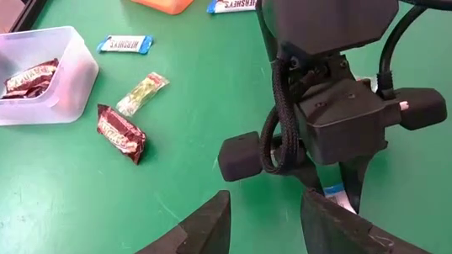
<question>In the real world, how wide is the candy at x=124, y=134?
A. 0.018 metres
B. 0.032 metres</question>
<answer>B</answer>
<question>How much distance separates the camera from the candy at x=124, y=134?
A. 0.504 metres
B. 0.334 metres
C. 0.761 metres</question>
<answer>B</answer>
